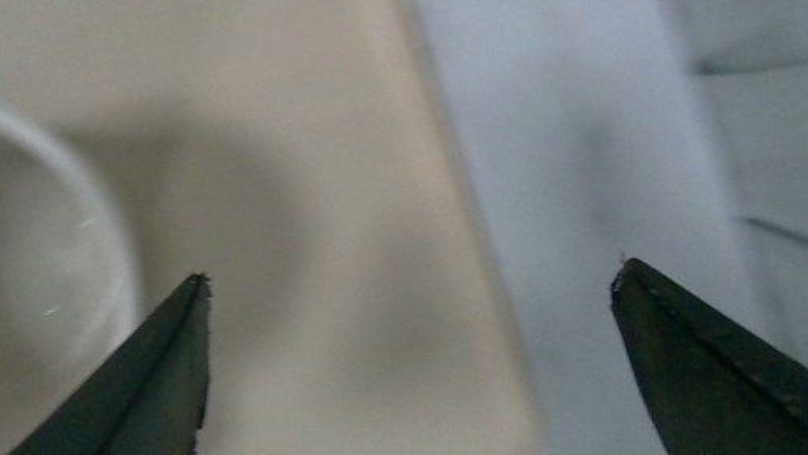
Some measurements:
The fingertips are 5.1 inches off the table.
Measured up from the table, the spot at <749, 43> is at 1.5 inches.
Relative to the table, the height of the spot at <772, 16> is 2.2 inches.
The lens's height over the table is 9.0 inches.
